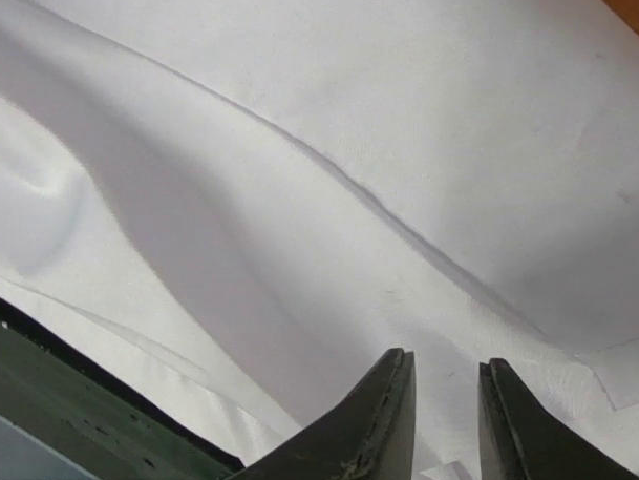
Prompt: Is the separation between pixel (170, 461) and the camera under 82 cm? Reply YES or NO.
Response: YES

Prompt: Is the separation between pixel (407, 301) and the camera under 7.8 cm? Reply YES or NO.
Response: NO

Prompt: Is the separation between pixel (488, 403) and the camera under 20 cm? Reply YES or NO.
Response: YES

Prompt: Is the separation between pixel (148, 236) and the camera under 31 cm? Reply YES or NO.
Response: YES

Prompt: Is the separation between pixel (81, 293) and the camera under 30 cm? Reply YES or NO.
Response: YES

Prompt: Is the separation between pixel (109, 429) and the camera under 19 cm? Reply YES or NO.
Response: NO

